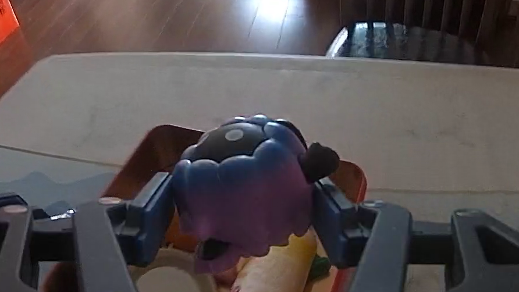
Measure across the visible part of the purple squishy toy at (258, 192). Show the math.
Physical size ≈ 4.2 cm
Opposite edges: (231, 120), (279, 245)
Apparent size = √((279 - 231)² + (245 - 120)²) = 134 px
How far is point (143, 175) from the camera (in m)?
0.35
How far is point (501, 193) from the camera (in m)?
0.33
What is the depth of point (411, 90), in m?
0.45
